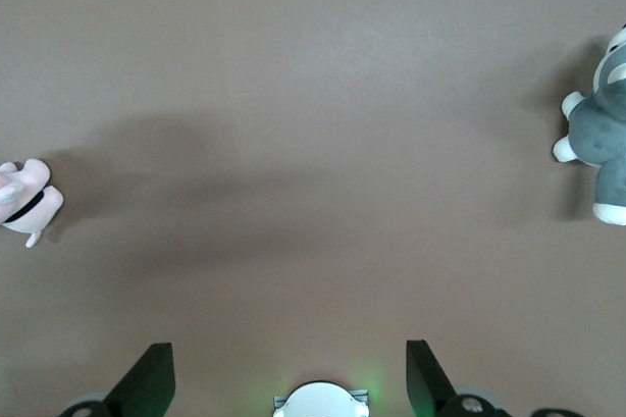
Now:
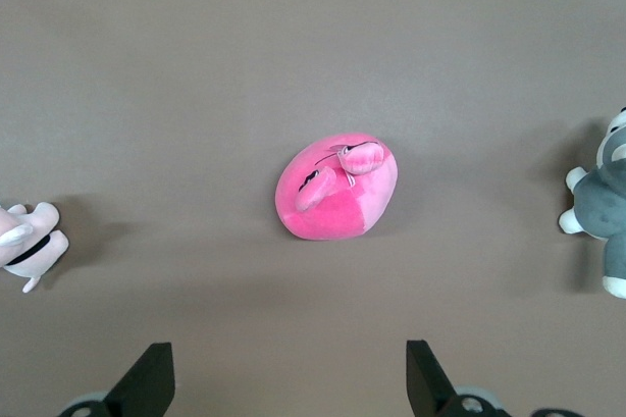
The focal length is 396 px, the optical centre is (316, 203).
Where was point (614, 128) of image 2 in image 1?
[613, 48]
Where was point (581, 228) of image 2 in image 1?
[575, 156]
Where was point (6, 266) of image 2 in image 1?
[4, 223]
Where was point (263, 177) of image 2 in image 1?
[249, 121]
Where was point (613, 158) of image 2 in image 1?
[609, 80]
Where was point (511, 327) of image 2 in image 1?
[503, 257]
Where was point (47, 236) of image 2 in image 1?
[40, 192]
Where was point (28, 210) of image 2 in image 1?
[18, 167]
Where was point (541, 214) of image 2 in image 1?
[535, 143]
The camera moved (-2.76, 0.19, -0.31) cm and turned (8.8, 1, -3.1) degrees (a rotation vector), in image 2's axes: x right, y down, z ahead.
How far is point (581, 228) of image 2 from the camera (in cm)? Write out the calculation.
Same point in image 1: (575, 156)
Lens distortion: small
Without the rotation = (575, 156) rotated by (-8.8, -1, 3.1) degrees = (565, 231)
Parallax in x = 565 - 581 = -16 px
Pixels from centre = 565 - 316 = 249 px
Depth = (focal length × move right - pixels from centre × move ahead) / parallax = (396 × (-2.76) - 249 × (-0.31)) / (-16) = (-1092.96 - (-77.19)) / (-16) = -1015.77 / (-16) = 63.5 cm
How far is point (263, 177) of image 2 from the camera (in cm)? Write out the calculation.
Same point in image 1: (249, 121)
Lens distortion: small
Without the rotation = (249, 121) rotated by (-8.8, -1, 3.1) degrees = (246, 179)
Parallax in x = 246 - 263 = -17 px
Pixels from centre = 246 - 316 = -70 px
Depth = (focal length × move right - pixels from centre × move ahead) / parallax = (396 × (-2.76) - (-70) × (-0.31)) / (-17) = (-1092.96 - 21.7) / (-17) = -1114.66 / (-17) = 65.6 cm
